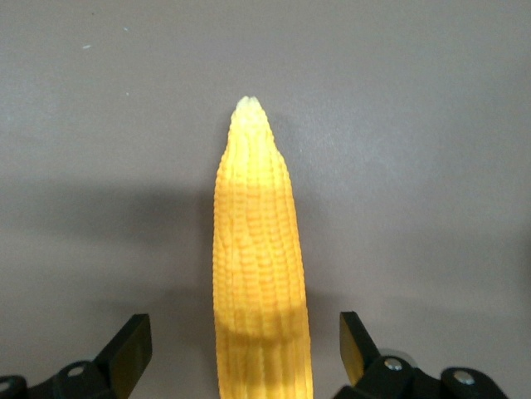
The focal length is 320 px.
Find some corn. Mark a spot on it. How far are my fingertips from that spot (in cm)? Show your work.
Where the fingertips would meet: at (246, 317), depth ≈ 16.4 cm
Corn: at (260, 312), depth ≈ 14.5 cm
Forward = object depth − fingertip depth = 14.5 − 16.4 = -1.9 cm
Right of the fingertips ≈ 0.8 cm
Down from the fingertips ≈ -0.9 cm
Straight-line distance = √(forward² + right² + down²) = √((-1.9)² + 0.8² + (-0.9)²) = 2.2 cm
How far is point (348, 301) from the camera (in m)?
0.19
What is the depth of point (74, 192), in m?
0.18
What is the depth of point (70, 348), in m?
0.19
